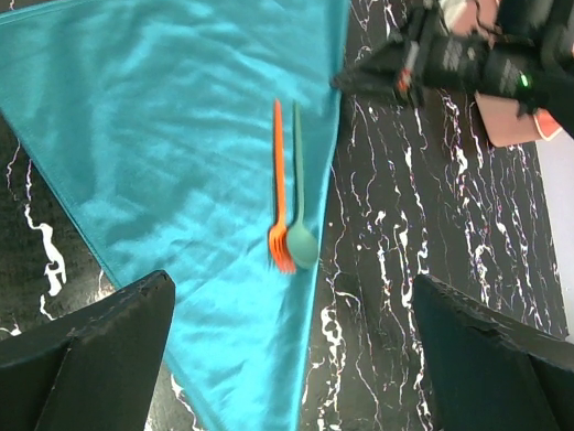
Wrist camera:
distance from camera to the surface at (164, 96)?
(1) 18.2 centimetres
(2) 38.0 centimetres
2
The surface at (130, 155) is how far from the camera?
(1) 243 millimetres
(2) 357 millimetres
2
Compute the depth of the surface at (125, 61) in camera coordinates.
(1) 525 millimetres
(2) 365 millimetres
2
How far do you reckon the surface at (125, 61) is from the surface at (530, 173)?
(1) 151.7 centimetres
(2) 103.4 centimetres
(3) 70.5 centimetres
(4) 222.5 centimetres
3
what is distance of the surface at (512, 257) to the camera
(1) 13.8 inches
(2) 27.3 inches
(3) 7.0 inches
2
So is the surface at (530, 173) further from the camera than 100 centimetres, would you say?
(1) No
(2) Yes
1
